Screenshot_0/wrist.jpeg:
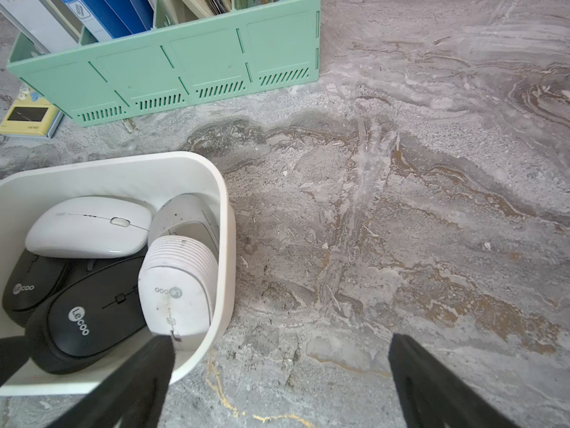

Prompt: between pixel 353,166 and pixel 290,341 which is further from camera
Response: Pixel 353,166.

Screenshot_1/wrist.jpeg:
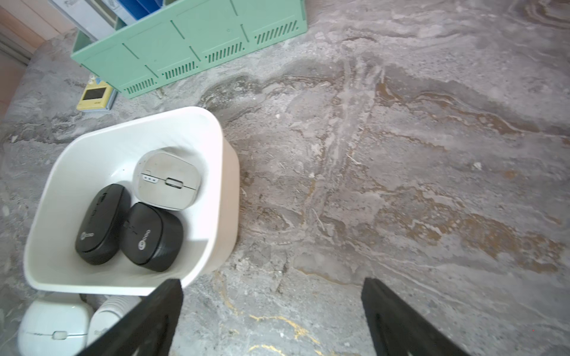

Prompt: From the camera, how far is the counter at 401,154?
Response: ~19.7 cm.

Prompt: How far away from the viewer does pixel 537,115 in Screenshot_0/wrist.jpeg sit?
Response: ~25.4 cm.

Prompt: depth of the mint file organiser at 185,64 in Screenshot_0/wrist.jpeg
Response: ~26.1 cm.

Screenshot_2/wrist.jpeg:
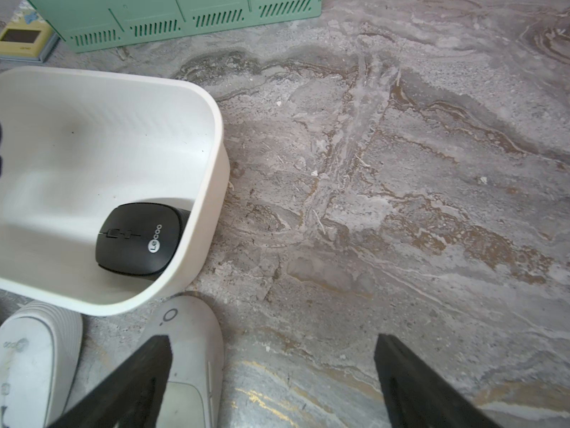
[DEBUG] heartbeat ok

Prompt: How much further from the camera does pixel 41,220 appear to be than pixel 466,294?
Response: ~4.3 cm.

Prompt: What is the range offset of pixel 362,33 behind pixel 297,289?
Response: ~8.0 cm.

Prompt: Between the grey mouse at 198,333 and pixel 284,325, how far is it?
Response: ~6.5 cm.

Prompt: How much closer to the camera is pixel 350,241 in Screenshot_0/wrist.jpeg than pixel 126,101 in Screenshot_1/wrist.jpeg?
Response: 13.5 cm.

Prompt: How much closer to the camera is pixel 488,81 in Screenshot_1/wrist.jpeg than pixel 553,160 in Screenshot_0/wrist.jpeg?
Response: 4.4 cm.

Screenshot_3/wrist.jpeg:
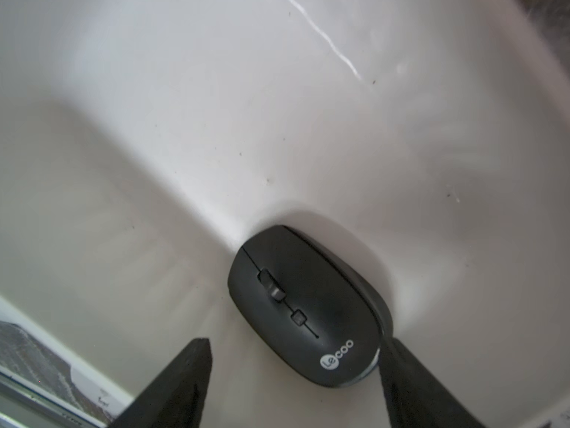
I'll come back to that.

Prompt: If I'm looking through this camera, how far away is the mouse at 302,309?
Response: ~12.8 cm.

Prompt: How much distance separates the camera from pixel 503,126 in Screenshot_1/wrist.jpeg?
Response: ~17.8 cm.

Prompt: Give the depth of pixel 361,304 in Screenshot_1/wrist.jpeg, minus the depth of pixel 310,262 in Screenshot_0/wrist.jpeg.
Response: -5.9 cm.

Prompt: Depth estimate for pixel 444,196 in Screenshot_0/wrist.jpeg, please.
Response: ~23.7 cm.

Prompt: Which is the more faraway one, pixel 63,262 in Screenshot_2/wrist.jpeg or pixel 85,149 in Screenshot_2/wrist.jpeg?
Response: Pixel 85,149 in Screenshot_2/wrist.jpeg.

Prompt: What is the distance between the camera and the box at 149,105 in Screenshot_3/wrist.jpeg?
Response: ~13.4 cm.

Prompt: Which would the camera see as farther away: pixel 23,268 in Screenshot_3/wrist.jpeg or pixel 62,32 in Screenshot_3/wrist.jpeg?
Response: Pixel 62,32 in Screenshot_3/wrist.jpeg.

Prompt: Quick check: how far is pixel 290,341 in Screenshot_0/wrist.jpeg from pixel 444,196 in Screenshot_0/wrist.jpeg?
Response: ~19.6 cm.

